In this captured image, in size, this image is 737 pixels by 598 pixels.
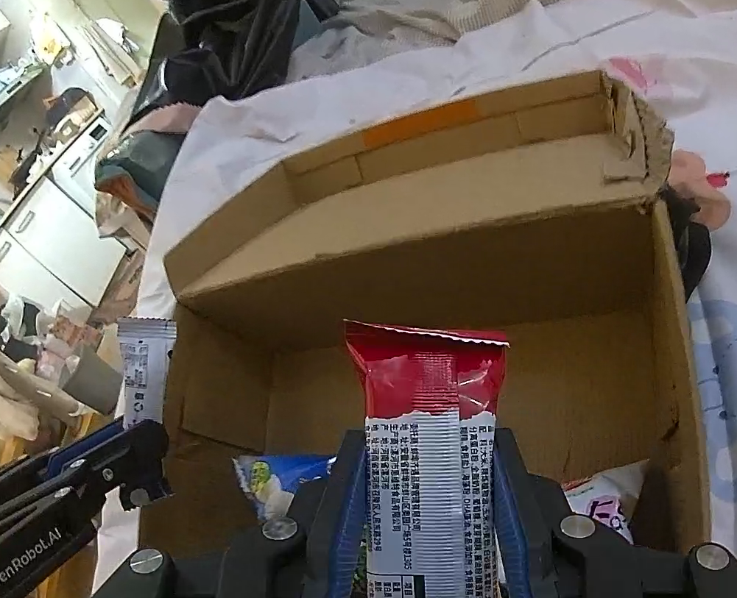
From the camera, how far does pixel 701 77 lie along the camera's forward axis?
0.31 m

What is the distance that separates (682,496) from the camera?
0.435ft

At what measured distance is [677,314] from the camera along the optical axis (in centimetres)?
12.9

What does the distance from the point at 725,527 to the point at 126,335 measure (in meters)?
0.31

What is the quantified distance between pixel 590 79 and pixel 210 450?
37.4 centimetres

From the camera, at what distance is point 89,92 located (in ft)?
7.96

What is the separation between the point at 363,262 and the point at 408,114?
0.609 ft

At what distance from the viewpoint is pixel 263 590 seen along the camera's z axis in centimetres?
5.9

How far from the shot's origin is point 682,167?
11.29 inches

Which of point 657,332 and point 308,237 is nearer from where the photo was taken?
point 657,332

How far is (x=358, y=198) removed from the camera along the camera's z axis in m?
0.33

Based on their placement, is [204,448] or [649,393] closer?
[649,393]

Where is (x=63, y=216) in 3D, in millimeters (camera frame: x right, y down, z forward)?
(-1838, -514, 2237)

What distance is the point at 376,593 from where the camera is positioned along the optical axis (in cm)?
9.3

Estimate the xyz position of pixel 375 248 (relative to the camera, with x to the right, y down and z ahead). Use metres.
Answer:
(0.003, -0.023, 0.210)

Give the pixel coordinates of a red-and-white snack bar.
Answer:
(425, 465)

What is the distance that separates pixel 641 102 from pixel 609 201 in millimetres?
73

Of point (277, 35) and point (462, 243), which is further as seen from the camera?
point (277, 35)
